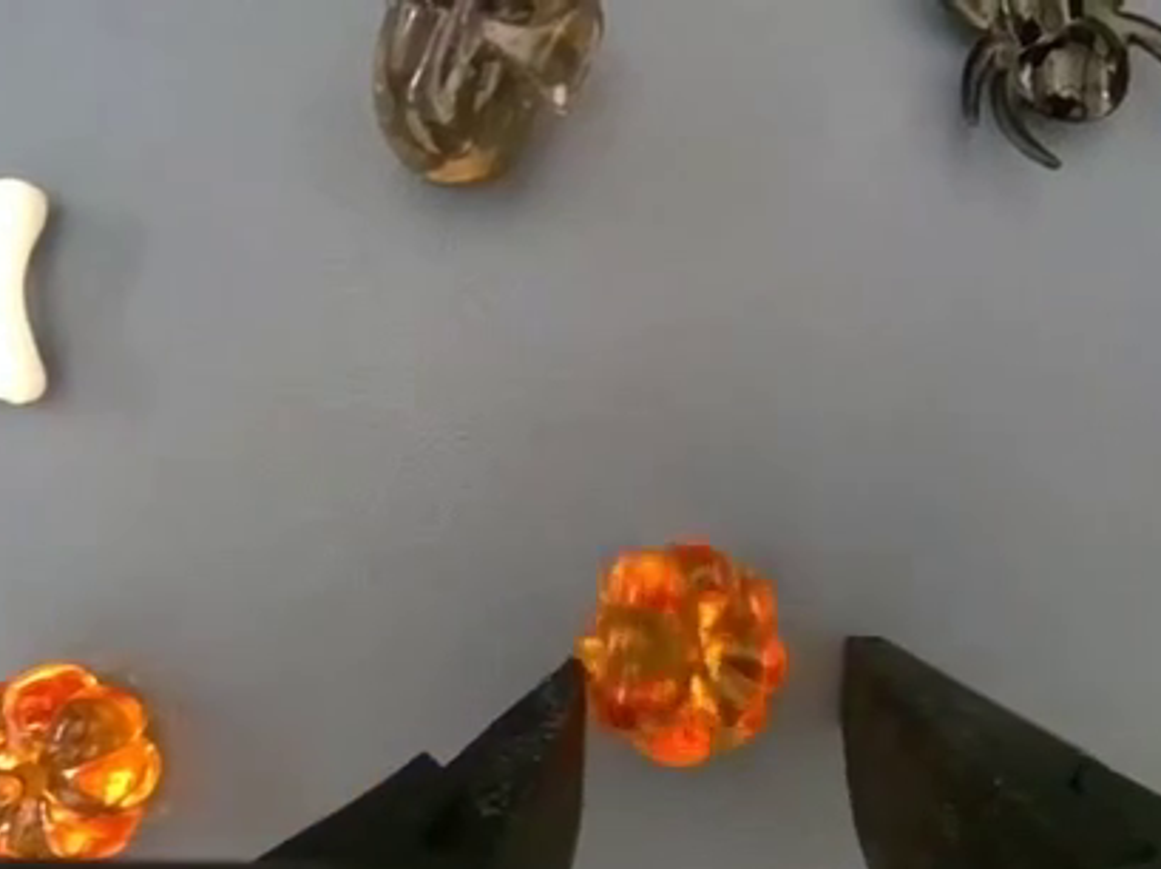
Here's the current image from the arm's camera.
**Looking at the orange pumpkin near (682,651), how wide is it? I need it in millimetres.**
Roughly 21 millimetres.

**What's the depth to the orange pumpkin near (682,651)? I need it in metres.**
Somewhere near 0.097 metres.

